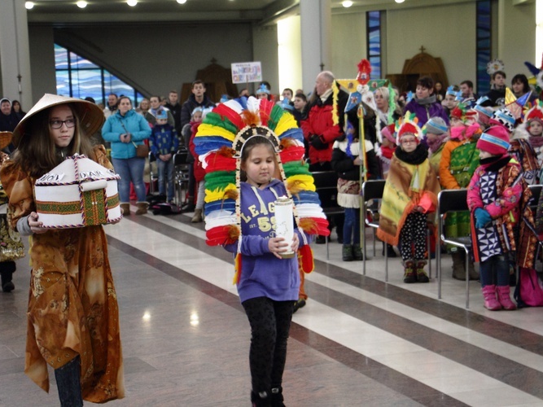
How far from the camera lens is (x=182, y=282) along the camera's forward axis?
814 cm

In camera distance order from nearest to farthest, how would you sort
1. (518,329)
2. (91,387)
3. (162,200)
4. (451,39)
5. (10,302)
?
(91,387) → (518,329) → (10,302) → (162,200) → (451,39)

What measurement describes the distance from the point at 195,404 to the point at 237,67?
12.0m

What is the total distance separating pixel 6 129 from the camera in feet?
58.6

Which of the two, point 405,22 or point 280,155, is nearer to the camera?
point 280,155

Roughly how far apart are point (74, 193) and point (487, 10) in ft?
74.8

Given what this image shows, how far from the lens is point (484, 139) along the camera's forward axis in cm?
675

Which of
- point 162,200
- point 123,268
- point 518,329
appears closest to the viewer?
point 518,329

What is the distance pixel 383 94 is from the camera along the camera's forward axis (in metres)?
9.55

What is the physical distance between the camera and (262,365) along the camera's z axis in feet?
14.2

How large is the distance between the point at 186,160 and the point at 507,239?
24.4ft

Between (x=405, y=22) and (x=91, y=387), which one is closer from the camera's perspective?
(x=91, y=387)

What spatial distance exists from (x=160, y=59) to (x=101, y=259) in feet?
86.5

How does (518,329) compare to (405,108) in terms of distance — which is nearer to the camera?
(518,329)

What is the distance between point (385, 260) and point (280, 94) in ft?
68.9

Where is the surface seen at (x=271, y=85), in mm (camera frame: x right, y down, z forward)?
(0, -3884, 28503)

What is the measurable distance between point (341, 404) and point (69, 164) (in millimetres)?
1997

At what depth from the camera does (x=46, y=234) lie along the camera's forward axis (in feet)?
12.9

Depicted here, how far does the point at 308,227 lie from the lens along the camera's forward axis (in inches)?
178

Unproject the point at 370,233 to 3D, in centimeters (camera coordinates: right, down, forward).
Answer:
(120, 36, 1059)

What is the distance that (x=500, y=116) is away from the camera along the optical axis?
7.83m

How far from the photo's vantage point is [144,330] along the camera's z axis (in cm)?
641

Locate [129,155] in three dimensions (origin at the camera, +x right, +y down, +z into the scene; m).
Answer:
(-2.06, -0.69, 12.59)
